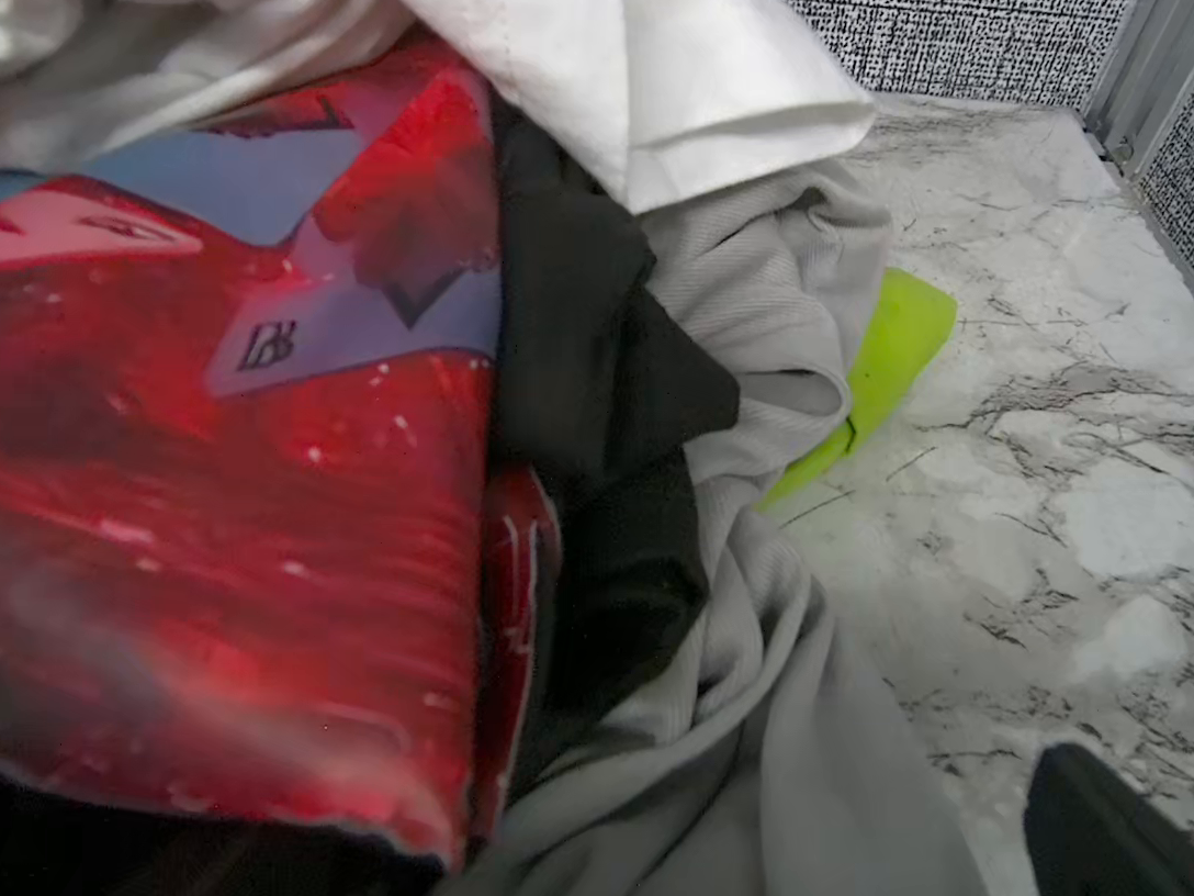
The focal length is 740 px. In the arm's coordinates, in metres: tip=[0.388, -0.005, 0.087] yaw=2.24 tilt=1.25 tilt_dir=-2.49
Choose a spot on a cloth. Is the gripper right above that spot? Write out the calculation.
Cloth: pixel (725, 888)
Spot straight below the gripper: (666, 842)
Offset right in the picture ≈ 0.007 m
Offset up in the picture ≈ -0.007 m
Picture right, in the arm's axes = (cos(yaw), sin(yaw)) = (cos(2.24), sin(2.24)) = (-0.620, 0.784)
Picture up, in the arm's axes = (-sin(yaw), cos(yaw)) = (-0.784, -0.620)
Move = offset right * picture right + offset up * picture up = 0.007 * (-0.620, 0.784) + (-0.007) * (-0.784, -0.620) = (0.001, 0.010) m
Target = tip + move = (0.388, -0.005) + (0.001, 0.010) = (0.389, 0.005) m
Length of the move = sqrt(0.001^2 + 0.010^2) = 0.010 m
Lined up (within 0.02 m)? 0.010 < 0.02, so yes
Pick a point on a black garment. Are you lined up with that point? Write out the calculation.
Black garment: pixel (608, 385)
Spot straight below the gripper: (666, 842)
Offset right in the picture ≈ -0.012 m
Offset up in the picture ≈ 0.049 m
Picture right, in the arm's axes = (cos(yaw), sin(yaw)) = (cos(2.24), sin(2.24)) = (-0.620, 0.784)
Picture up, in the arm's axes = (-sin(yaw), cos(yaw)) = (-0.784, -0.620)
Move = offset right * picture right + offset up * picture up = -0.012 * (-0.620, 0.784) + 0.049 * (-0.784, -0.620) = (-0.031, -0.040) m
Target = tip + move = (0.388, -0.005) + (-0.031, -0.040) = (0.357, -0.045) m
Length of the move = sqrt((-0.031)^2 + (-0.040)^2) = 0.051 m
Lined up (within 0.02 m)? 0.051 >= 0.02, so no
